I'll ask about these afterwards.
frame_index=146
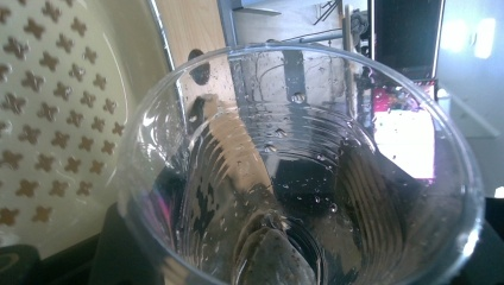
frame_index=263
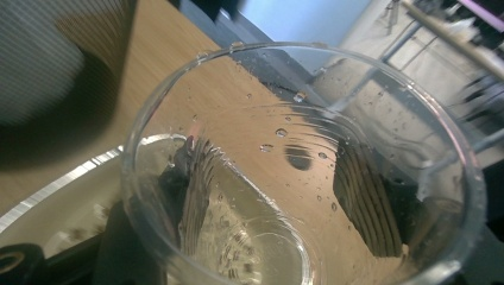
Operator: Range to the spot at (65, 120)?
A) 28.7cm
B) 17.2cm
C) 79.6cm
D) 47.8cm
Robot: A)
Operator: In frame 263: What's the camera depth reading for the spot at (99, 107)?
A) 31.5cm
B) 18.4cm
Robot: A)
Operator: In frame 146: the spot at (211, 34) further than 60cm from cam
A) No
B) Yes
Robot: A)
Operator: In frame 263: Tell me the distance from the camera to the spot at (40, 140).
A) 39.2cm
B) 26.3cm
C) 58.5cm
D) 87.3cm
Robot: B)
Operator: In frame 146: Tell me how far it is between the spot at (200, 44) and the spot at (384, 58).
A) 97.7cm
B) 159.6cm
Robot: B)
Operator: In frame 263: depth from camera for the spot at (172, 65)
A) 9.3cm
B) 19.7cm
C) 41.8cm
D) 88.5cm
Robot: C)
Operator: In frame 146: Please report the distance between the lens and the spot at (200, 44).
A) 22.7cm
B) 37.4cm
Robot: B)
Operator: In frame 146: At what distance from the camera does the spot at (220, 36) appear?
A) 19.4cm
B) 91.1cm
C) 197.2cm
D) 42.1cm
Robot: D)
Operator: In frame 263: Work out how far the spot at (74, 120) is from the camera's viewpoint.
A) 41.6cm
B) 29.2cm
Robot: B)
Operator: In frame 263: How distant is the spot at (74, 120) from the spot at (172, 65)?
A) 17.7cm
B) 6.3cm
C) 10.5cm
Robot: A)
